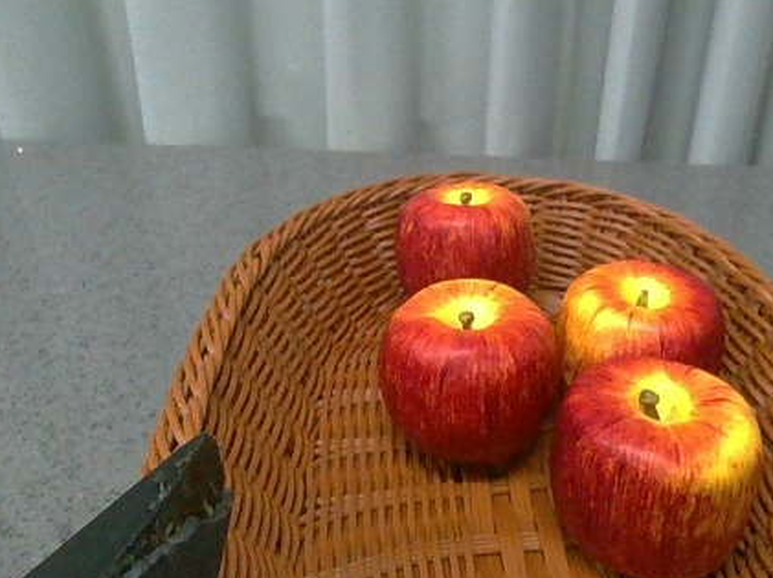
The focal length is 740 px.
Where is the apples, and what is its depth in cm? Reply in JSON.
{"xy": [469, 371], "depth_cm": 26.1}
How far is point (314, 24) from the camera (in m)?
0.63
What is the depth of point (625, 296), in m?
0.29
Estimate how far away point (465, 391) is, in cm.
26.1
